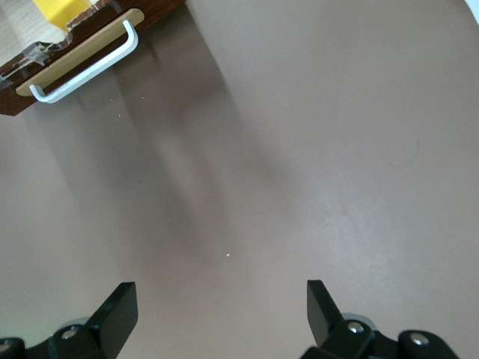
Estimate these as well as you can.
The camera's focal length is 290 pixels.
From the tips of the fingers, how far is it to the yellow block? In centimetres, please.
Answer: The gap from the gripper tips to the yellow block is around 39.8 centimetres.
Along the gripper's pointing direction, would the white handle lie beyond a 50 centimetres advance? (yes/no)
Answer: No.
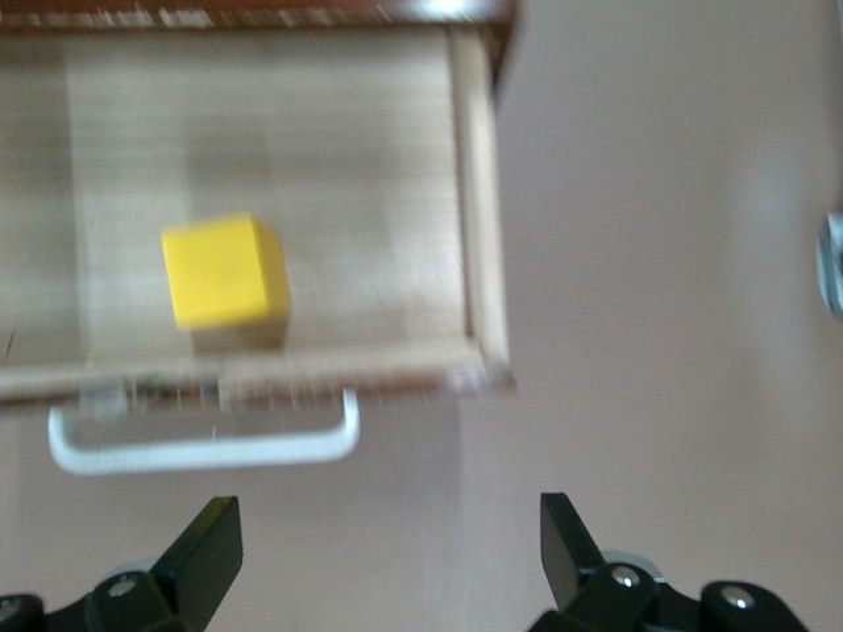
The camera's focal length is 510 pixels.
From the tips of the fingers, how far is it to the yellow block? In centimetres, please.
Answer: The gap from the gripper tips to the yellow block is around 15.1 centimetres.
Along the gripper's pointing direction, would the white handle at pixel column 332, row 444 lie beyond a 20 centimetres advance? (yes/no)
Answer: No.
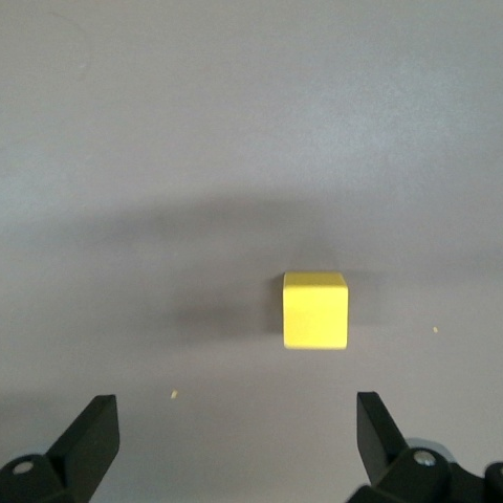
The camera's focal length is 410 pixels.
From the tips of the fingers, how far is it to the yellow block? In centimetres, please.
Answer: The gap from the gripper tips to the yellow block is around 15.5 centimetres.
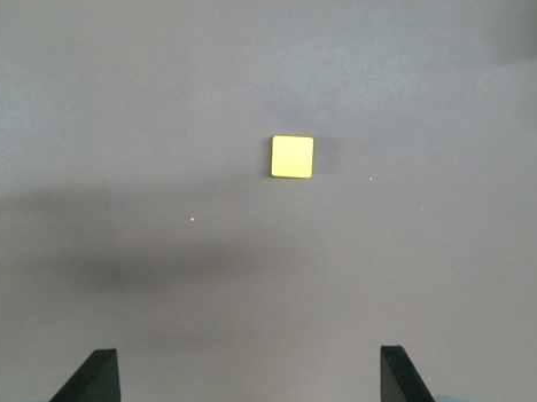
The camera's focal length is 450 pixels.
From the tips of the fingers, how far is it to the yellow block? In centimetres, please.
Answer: The gap from the gripper tips to the yellow block is around 40.0 centimetres.
